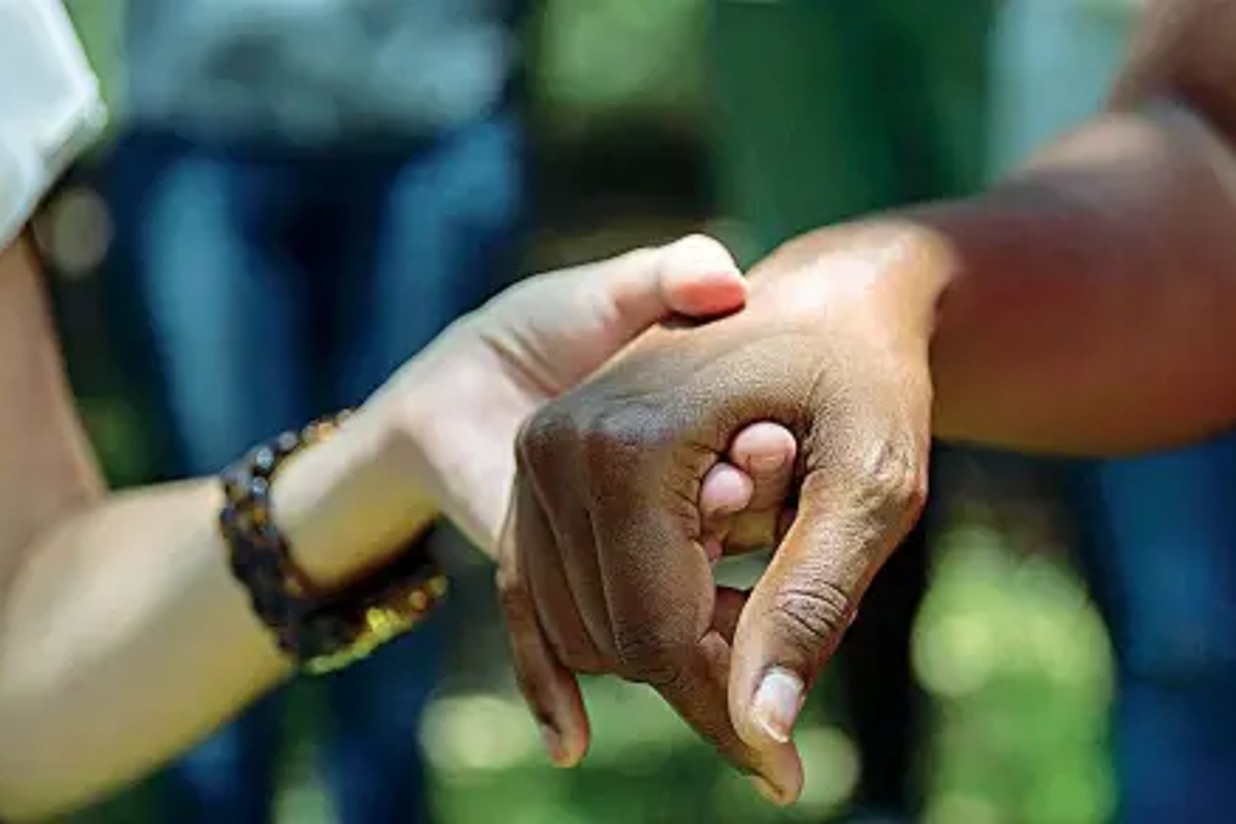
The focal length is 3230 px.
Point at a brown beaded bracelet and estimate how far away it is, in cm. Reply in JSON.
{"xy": [294, 591], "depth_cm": 90.3}
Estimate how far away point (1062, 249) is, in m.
0.88
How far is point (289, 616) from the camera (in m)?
0.90
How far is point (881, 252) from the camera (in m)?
0.82
